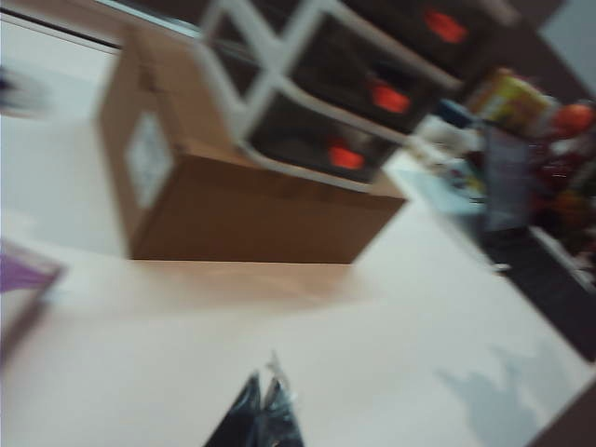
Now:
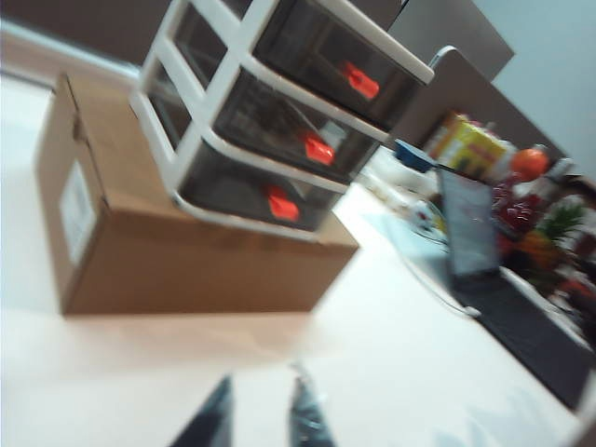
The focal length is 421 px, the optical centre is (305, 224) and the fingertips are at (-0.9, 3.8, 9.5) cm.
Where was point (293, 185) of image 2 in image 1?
[354, 134]
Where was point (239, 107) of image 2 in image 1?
[313, 54]
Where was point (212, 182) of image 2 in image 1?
[279, 131]
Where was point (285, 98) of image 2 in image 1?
[361, 42]
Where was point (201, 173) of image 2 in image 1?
[270, 121]
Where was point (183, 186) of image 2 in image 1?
[252, 134]
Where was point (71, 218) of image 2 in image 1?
[140, 166]
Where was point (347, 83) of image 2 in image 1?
[427, 25]
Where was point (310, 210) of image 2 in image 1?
[367, 161]
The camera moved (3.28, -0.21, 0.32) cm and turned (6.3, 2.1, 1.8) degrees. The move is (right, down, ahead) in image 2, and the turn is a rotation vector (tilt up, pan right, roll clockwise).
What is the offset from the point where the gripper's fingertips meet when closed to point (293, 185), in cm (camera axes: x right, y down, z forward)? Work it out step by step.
Same point in image 1: (354, 134)
Lens distortion: small
Without the rotation = (354, 134) rotated by (-6.3, -2.1, -1.8) degrees = (336, 180)
Disparity in x = 336 - 293 = 43 px
Pixels from centre = 336 - 305 = 31 px
Depth = (focal length * move right - pixels from centre * move ahead) / disparity = (421 * 3.28 - 31 * 0.32) / 43 = (1380.88 - 9.92) / 43 = 1370.96 / 43 = 31.9 cm
Right of the camera = (x - centre x) * depth / focal length = (293 - 305) * 31.9 / 421 = -0.9 cm
Down from the camera = (y - centre y) * depth / focal length = (185 - 224) * 31.9 / 421 = -3.0 cm
Offset = (right, down, depth) - fingertips = (-0.9, -3.0, 31.9) - (-0.9, 3.8, 9.5) = (0.0, -6.8, 22.4) cm
Would closing now pinch that exact spot? no
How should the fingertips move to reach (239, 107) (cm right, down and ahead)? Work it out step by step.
Same point in image 1: (313, 54)
Lens distortion: small
Without the rotation = (313, 54) rotated by (-6.3, -2.1, -1.8) degrees = (293, 106)
Disparity in x = 293 - 239 = 54 px
Pixels from centre = 293 - 305 = -12 px
Depth = (focal length * move right - pixels from centre * move ahead) / disparity = (421 * 3.28 - (-12) * 0.32) / 54 = (1380.88 - (-3.84)) / 54 = 1384.72 / 54 = 25.6 cm
Right of the camera = (x - centre x) * depth / focal length = (239 - 305) * 25.6 / 421 = -4.0 cm
Down from the camera = (y - centre y) * depth / focal length = (107 - 224) * 25.6 / 421 = -7.1 cm
Offset = (right, down, depth) - fingertips = (-4.0, -7.1, 25.6) - (-0.9, 3.8, 9.5) = (-3.1, -10.9, 16.1) cm
Would closing now pinch that exact spot? no
